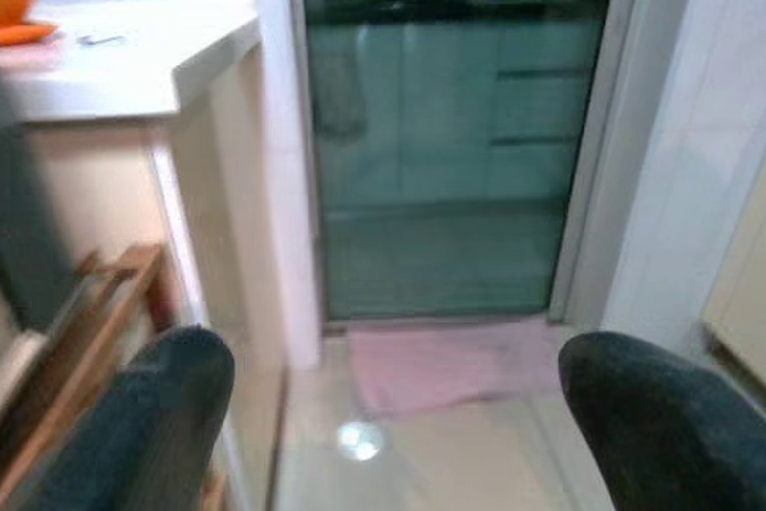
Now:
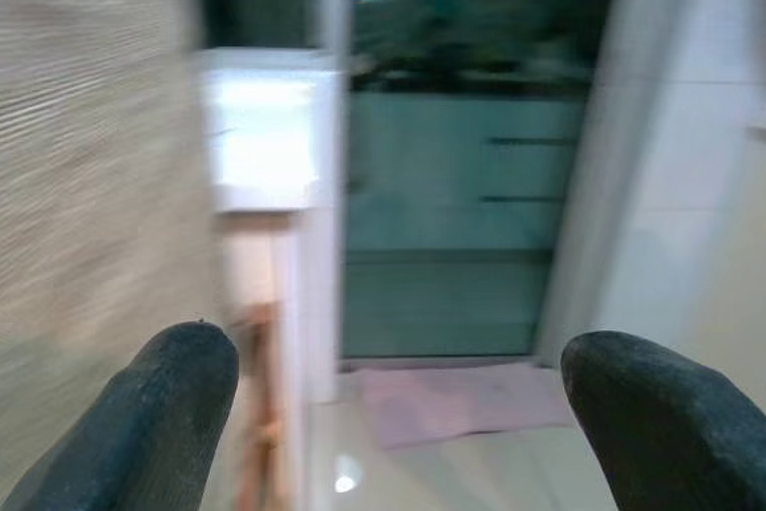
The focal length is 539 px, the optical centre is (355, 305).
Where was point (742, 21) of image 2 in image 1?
out of view
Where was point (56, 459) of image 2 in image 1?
on the gripper
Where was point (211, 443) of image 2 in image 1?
on the gripper
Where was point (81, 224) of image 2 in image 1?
out of view
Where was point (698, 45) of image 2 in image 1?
out of view
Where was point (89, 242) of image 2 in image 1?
out of view
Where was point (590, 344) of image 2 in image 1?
on the gripper
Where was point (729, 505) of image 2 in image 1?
on the gripper
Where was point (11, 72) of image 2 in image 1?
out of view
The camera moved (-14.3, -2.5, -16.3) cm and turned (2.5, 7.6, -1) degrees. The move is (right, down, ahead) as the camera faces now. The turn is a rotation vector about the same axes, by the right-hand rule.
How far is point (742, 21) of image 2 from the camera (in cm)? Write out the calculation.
In image 1: out of view, so can't triangulate
Depth by eye ≈ 100.4 cm
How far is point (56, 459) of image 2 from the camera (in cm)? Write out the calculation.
In image 1: it moves with the camera, so can't triangulate
Depth by eye ≈ 6.1 cm
